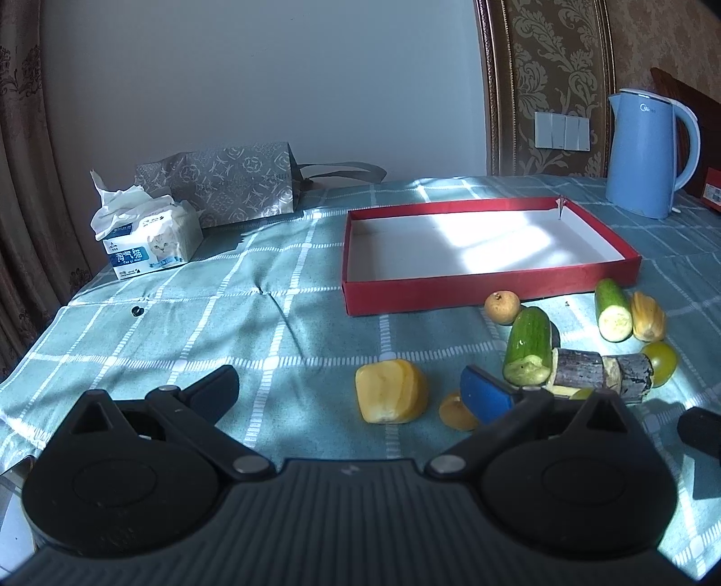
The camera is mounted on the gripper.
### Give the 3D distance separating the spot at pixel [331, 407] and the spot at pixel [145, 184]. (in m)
0.504 m

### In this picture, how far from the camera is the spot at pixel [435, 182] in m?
0.611 m

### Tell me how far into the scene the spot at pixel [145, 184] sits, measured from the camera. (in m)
0.482 m

